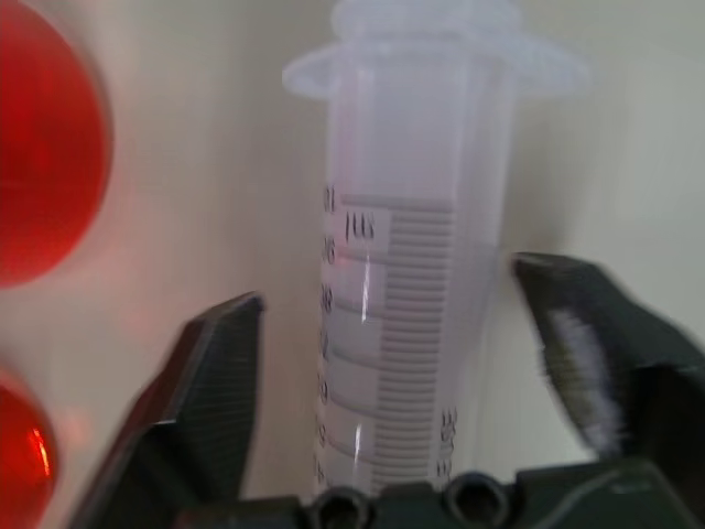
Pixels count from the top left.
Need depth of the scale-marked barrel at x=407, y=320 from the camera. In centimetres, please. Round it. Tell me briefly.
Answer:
In camera coordinates, the scale-marked barrel at x=407, y=320 has a depth of 8 centimetres.
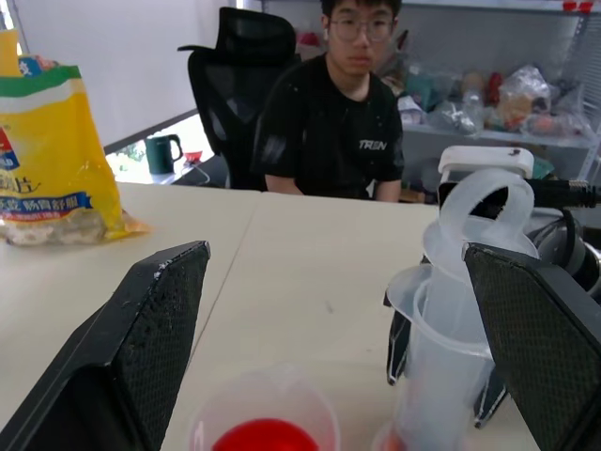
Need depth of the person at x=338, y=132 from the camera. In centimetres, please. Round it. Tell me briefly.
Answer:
In camera coordinates, the person at x=338, y=132 has a depth of 98 centimetres.
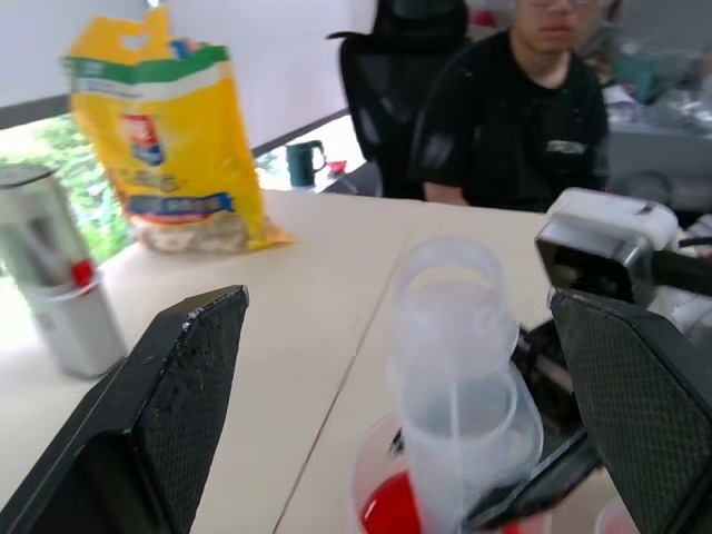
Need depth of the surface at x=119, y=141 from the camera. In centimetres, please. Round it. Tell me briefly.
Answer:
In camera coordinates, the surface at x=119, y=141 has a depth of 49 centimetres.
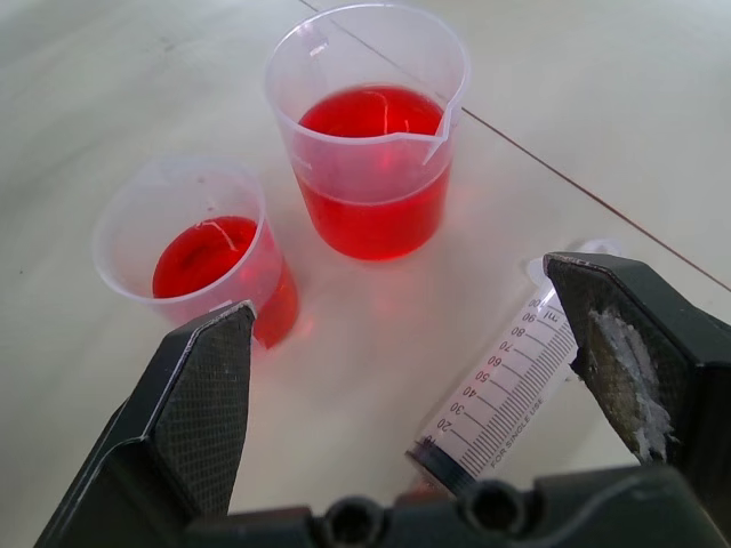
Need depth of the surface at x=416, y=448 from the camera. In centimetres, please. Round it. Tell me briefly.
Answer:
In camera coordinates, the surface at x=416, y=448 has a depth of 21 centimetres.
